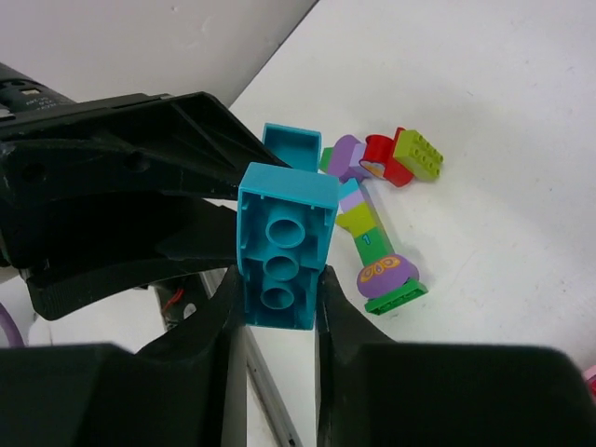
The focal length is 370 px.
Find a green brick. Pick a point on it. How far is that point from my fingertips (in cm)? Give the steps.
Where the fingertips would meet: at (286, 273), depth ≈ 14.9 cm
Green brick: at (413, 289), depth ≈ 37.7 cm
Ahead = object depth - fingertip depth = 37.7 - 14.9 = 22.8 cm
Right of the fingertips ≈ 12.1 cm
Down from the fingertips ≈ 4.5 cm
Distance = √(ahead² + right² + down²) = √(22.8² + 12.1² + 4.5²) = 26.2 cm
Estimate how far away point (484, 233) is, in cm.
38.2
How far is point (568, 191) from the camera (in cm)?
34.8
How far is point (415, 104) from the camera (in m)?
0.482
